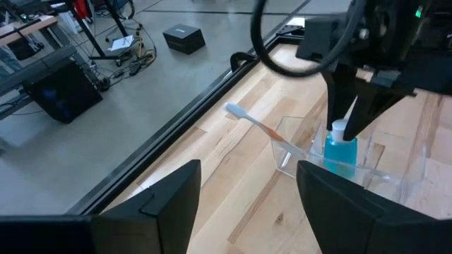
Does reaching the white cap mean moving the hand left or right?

right

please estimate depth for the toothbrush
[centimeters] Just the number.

29.3

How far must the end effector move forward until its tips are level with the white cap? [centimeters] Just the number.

17.0

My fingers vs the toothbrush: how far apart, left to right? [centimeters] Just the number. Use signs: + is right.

-0.4

